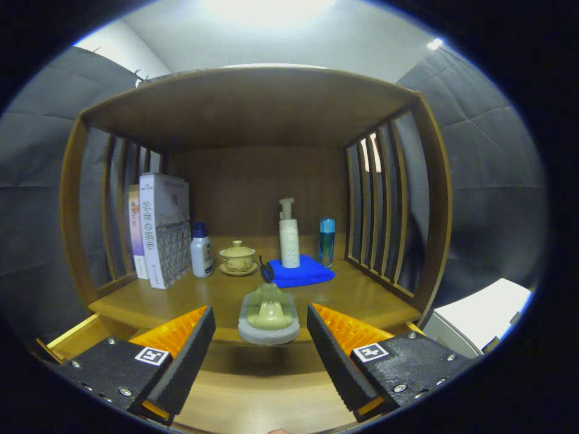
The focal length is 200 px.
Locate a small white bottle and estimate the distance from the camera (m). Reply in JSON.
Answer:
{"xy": [201, 250], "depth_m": 0.370}

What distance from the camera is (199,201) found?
0.499 meters

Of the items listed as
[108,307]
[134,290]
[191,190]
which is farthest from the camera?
[191,190]

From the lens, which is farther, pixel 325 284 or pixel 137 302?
pixel 325 284

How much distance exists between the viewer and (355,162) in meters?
0.495

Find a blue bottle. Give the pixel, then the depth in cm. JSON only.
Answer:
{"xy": [327, 241], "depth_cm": 45.2}

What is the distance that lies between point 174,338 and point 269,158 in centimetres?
51.6

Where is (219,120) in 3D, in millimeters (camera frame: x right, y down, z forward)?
(-128, -221, 329)

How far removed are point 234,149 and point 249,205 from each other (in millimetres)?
184

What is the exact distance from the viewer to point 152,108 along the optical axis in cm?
21.9

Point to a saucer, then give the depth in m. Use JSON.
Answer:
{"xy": [246, 272], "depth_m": 0.403}

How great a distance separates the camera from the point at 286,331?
7.36 inches

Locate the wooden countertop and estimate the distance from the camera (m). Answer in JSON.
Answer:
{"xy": [360, 295], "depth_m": 0.314}

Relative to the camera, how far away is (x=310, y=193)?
53.9 centimetres

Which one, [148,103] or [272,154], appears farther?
[272,154]

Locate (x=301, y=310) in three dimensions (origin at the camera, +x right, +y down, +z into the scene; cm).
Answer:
(2.3, 16.3, 27.0)

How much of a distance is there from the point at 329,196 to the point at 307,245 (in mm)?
169

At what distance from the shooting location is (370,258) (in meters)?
0.414

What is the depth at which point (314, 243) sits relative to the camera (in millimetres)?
546

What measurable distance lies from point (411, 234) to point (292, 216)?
31.7 cm

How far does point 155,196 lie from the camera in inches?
11.35

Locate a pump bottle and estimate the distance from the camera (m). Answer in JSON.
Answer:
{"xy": [289, 235], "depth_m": 0.448}

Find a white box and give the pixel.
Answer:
(474,319)
